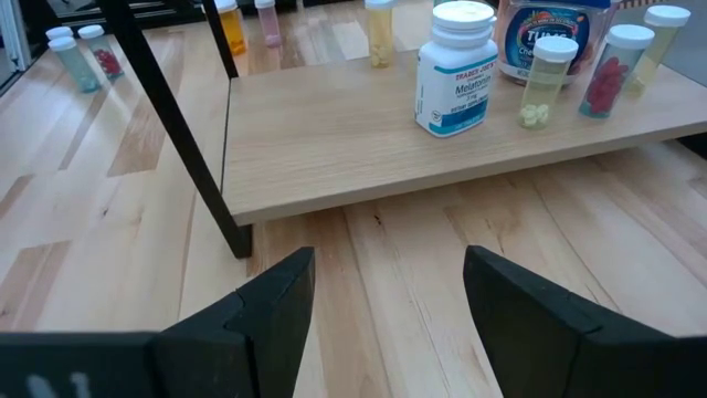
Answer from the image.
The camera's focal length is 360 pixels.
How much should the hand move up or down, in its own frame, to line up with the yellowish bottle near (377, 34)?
up: 8.2 centimetres
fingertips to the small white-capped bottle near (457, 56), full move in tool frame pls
right: 5.1 centimetres, then up: 6.0 centimetres, then forward: 15.7 centimetres
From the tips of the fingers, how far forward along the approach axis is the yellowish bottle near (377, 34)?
~28.3 centimetres
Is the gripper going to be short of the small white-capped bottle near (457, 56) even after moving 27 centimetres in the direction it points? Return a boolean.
false
